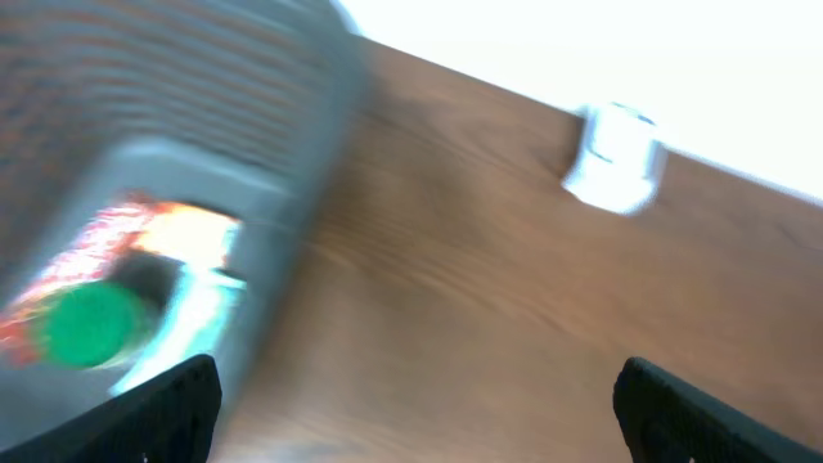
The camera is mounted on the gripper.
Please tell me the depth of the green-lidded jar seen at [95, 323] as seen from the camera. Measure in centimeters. 32.3 centimeters.
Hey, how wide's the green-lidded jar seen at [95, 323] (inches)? 2.6 inches.
